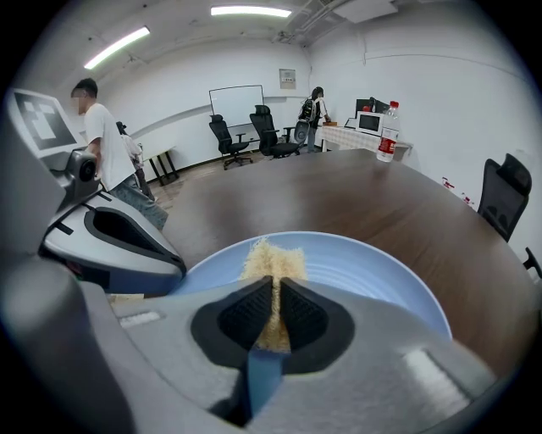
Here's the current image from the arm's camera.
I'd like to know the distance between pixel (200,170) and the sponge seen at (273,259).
3.73 meters.

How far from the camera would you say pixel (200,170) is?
3.07 meters.

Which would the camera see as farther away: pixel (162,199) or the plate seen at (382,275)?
Pixel (162,199).

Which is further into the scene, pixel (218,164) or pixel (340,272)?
Pixel (218,164).

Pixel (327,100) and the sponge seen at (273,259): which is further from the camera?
Pixel (327,100).

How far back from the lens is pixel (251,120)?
1.89 meters.

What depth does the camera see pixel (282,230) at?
0.18 meters.

